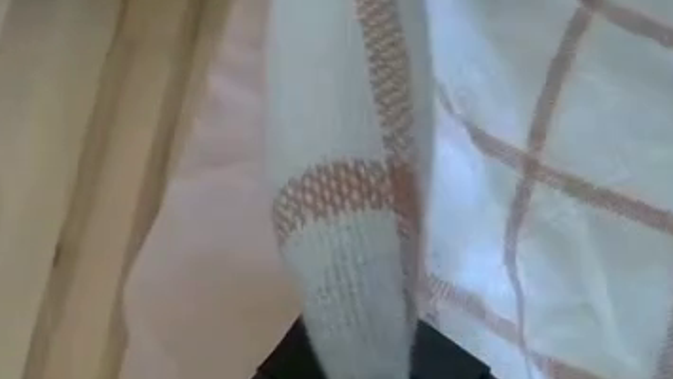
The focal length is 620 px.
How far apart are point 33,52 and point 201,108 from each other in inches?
5.26

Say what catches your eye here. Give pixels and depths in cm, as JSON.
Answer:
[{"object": "towel", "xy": [353, 353], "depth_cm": 6.9}]

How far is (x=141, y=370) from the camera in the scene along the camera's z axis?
0.929ft

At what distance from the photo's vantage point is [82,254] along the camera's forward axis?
1.033ft

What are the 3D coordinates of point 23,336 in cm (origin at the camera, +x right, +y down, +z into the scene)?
(-16.5, 7.7, 30.6)

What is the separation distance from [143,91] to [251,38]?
0.07 meters

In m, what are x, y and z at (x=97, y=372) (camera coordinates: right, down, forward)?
(-0.119, 0.091, 0.290)

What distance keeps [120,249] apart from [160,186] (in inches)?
1.53

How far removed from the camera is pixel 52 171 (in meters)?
0.34

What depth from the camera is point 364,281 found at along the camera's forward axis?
71 mm

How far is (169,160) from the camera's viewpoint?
32.3 cm

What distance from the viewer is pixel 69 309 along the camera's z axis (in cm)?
30.5

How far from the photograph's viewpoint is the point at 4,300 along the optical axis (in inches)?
12.39

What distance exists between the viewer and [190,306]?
28.6cm
